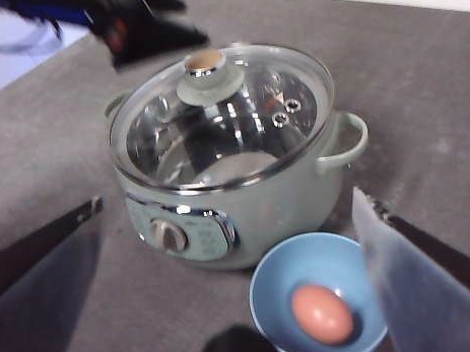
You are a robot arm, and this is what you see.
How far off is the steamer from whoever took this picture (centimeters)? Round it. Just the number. 41
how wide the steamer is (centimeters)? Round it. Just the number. 23
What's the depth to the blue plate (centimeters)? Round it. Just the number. 42
